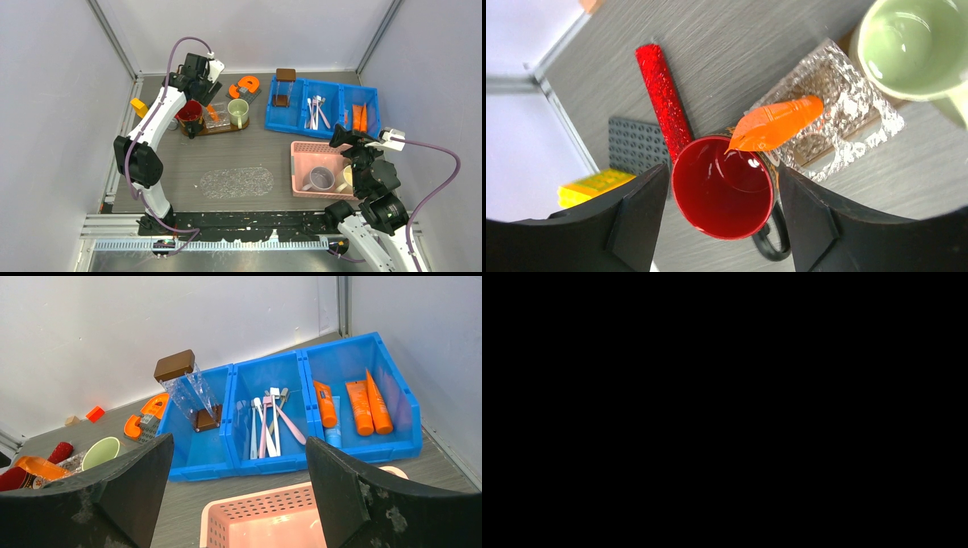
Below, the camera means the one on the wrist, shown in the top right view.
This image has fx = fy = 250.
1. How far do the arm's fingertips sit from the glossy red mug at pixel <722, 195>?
173 millimeters.
